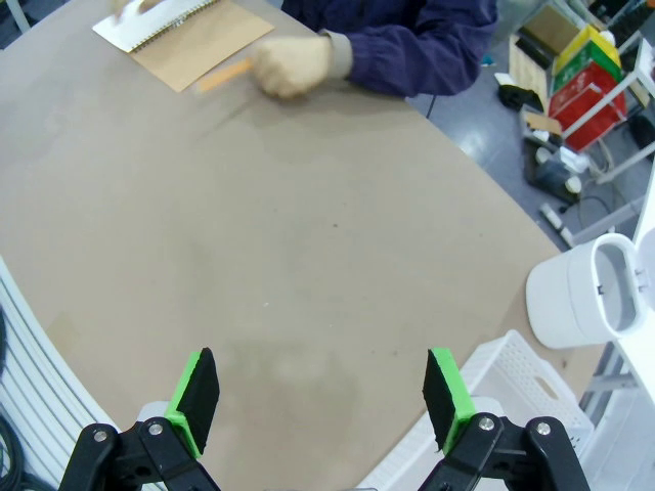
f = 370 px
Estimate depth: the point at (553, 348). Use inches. It's about 17.9 in away.
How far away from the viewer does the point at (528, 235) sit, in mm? 511 mm, roughly.
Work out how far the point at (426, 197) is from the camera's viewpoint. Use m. Roughly 0.496 m from the viewpoint.
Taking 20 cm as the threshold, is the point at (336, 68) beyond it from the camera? Yes.
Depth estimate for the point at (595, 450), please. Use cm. Its depth is about 123.0 cm.
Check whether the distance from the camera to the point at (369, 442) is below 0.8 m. Yes.
